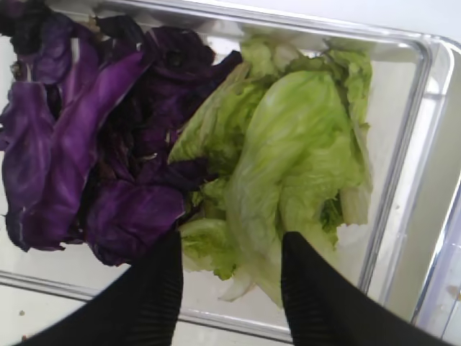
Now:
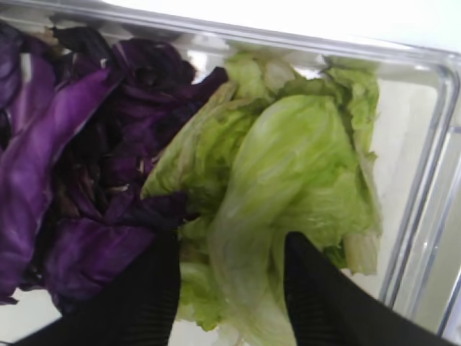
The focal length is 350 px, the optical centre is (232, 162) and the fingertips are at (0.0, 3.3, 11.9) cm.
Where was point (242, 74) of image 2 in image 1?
[254, 56]
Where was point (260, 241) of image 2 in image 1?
[269, 196]
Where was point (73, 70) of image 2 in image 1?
[113, 53]
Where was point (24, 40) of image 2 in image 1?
[73, 26]
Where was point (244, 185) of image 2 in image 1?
[256, 146]
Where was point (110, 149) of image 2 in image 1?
[143, 120]
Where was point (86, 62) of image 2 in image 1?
[124, 46]
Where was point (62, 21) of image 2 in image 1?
[103, 11]
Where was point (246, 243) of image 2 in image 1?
[257, 197]
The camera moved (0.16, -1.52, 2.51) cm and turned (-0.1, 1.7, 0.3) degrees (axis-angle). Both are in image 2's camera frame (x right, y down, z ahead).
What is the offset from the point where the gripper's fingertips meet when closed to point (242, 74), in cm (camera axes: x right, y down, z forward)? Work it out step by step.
In image 1: (254, 56)
Lens distortion: small
Without the rotation = (254, 56) rotated by (0.1, -1.7, -0.3) degrees = (243, 55)
Parallax in y = 55 − 74 = -19 px
Pixels from centre = 55 − 162 = -107 px
Depth = (focal length × move down − pixels from centre × move ahead) ÷ parallax = (350 × (-1.52) − (-107) × 2.51) ÷ (-19) = (-532 − (-268.57)) ÷ (-19) = -263.43 ÷ (-19) = 13.9 cm
Right of the camera = (x − centre x) × depth ÷ focal length = (242 − 232) × 13.9 ÷ 350 = 0.4 cm
Down from the camera = (y − centre y) × depth ÷ focal length = (74 − 162) × 13.9 ÷ 350 = -3.5 cm
Offset = (right, down, depth) − fingertips = (0.4, -3.5, 13.9) − (0.0, 3.3, 11.9) = (0.4, -6.8, 2.0) cm
Between the fingers? no
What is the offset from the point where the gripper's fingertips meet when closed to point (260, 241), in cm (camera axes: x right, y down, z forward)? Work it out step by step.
In image 1: (269, 196)
Lens distortion: small
Without the rotation = (269, 196) rotated by (0.1, -1.7, -0.3) degrees = (259, 195)
Parallax in y = 195 − 241 = -46 px
Pixels from centre = 195 − 162 = 33 px
Depth = (focal length × move down − pixels from centre × move ahead) ÷ parallax = (350 × (-1.52) − 33 × 2.51) ÷ (-46) = (-532 − 82.83) ÷ (-46) = -614.83 ÷ (-46) = 13.4 cm
Right of the camera = (x − centre x) × depth ÷ focal length = (260 − 232) × 13.4 ÷ 350 = 1.1 cm
Down from the camera = (y − centre y) × depth ÷ focal length = (241 − 162) × 13.4 ÷ 350 = 3.0 cm
Offset = (right, down, depth) − fingertips = (1.1, 3.0, 13.4) − (0.0, 3.3, 11.9) = (1.1, -0.3, 1.5) cm
Between the fingers? maybe
